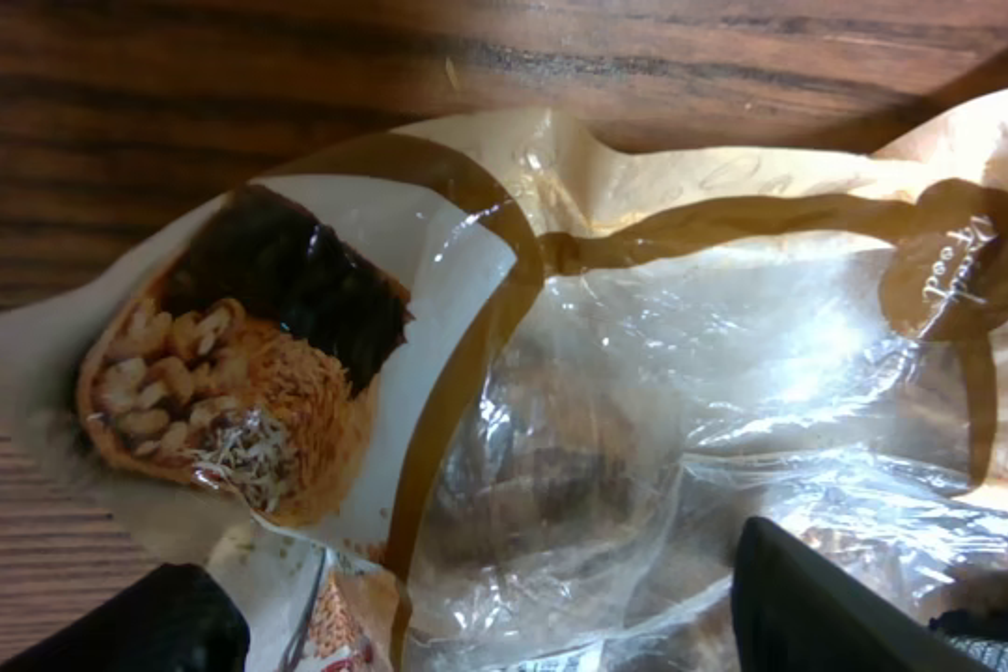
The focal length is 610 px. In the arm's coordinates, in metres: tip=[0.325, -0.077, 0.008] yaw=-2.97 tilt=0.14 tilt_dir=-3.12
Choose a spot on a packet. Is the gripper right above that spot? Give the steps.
Packet: pixel (661, 344)
Spot straight below the gripper: (487, 551)
Error right in the image ≈ 0.026 m
Error up in the image ≈ 0.033 m
Image right, in the arm's axes = (cos(yaw), sin(yaw)) = (cos(-2.97), sin(-2.97)) = (-0.985, -0.171)
Image up, in the arm's axes = (-sin(yaw), cos(yaw)) = (0.171, -0.985)
Move = error right * image right + error up * image up = 0.026 * (-0.985, -0.171) + 0.033 * (0.171, -0.985) = (-0.020, -0.037) m
Goal = tip + move = (0.325, -0.077) + (-0.020, -0.037) = (0.305, -0.114) m
Distance to move = sqrt((-0.020)^2 + (-0.037)^2) = 0.042 m
Lined up (within 0.02 m)? 0.042 >= 0.02, so no
